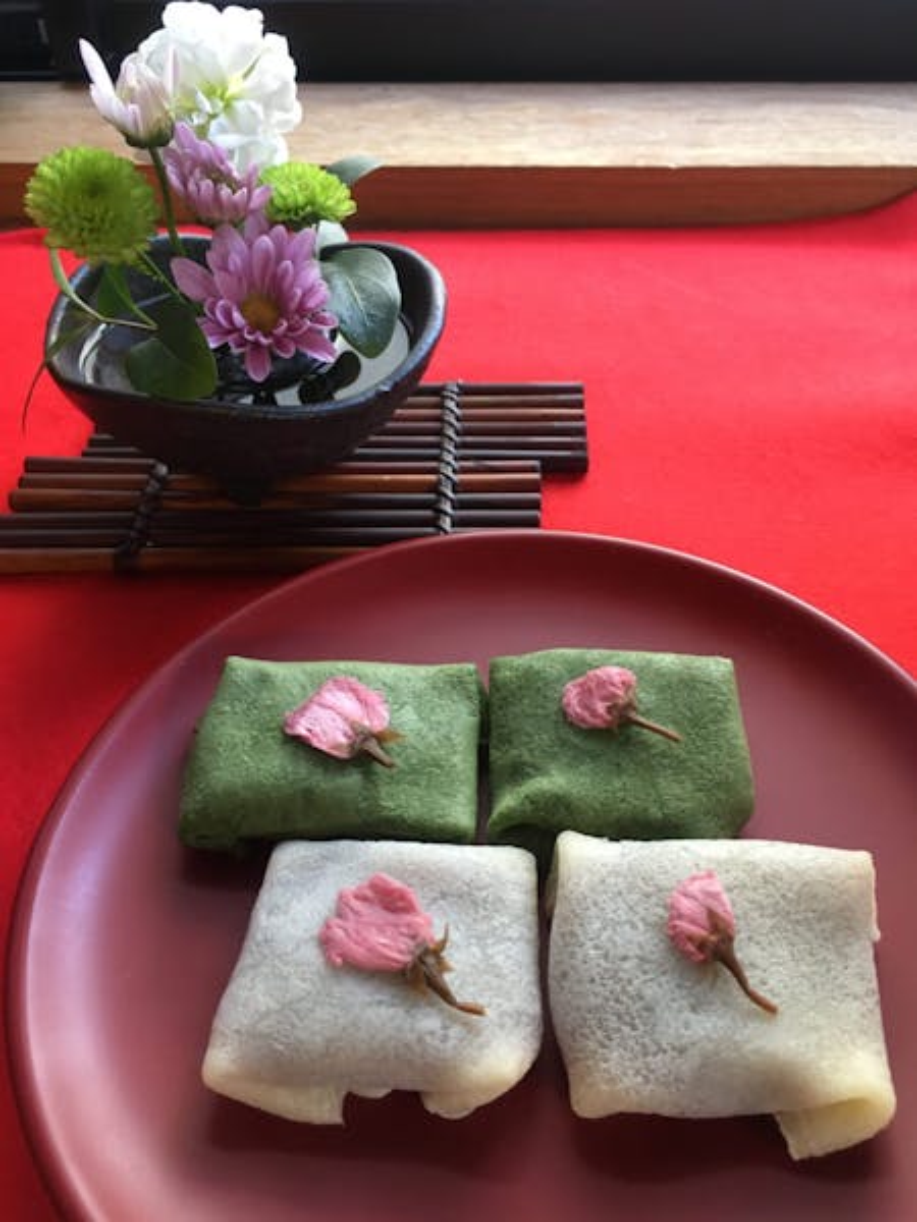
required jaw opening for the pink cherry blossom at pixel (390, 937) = 21 millimeters.
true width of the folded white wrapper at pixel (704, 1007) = 67 millimeters.
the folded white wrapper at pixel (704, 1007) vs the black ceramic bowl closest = The folded white wrapper.
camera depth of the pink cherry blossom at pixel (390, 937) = 424 millimeters.
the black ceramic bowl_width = 100 millimeters.
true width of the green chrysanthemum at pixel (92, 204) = 35 millimeters.
